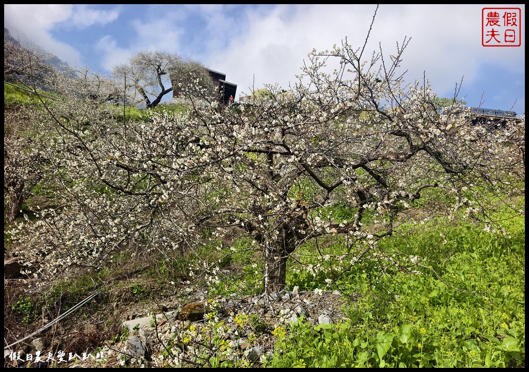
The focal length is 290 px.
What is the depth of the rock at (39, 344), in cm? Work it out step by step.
Opposite edges: (30, 344), (46, 344)
True span ≈ 29.8 cm
Apparent span = 46 − 30 = 16 px
Depth = focal length × true span ÷ apparent span = 290 × 29.8 ÷ 16 = 540.1 cm
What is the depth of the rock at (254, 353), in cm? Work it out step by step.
Opposite edges: (245, 352), (264, 352)
True span ≈ 23.5 cm
Apparent span = 264 − 245 = 19 px
Depth = focal length × true span ÷ apparent span = 290 × 23.5 ÷ 19 = 358.7 cm
